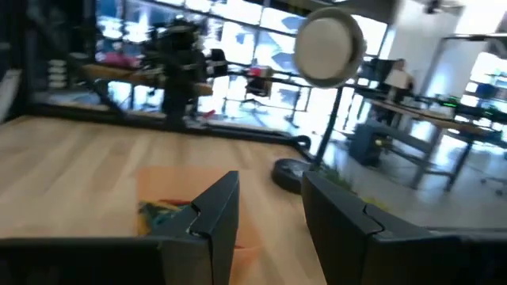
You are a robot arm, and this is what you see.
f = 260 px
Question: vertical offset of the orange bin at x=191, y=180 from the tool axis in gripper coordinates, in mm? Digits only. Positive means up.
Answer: -178

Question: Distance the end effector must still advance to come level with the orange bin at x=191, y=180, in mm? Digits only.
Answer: 319

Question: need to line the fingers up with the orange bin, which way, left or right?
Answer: left

